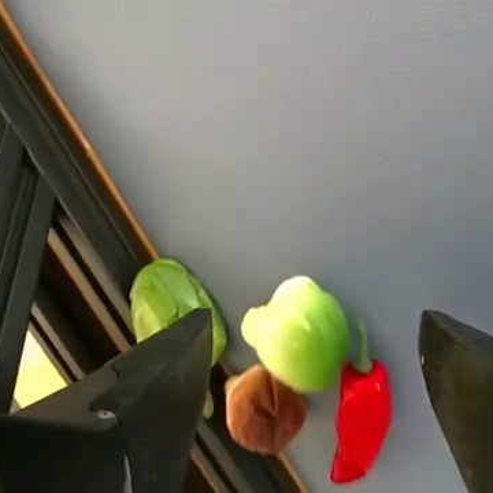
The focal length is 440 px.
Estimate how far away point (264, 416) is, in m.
0.16
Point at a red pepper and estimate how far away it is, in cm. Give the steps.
Pixel: (362, 423)
Endpoints: (339, 402), (392, 408)
Span in the image = √((392 − 339)² + (408 − 402)²) = 53 px
True span ≈ 1.9 cm
Depth = focal length × true span ÷ span in the image = 440 × 1.9 ÷ 53 = 15.8 cm
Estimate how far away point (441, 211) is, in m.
0.12
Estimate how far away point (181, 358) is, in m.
0.09
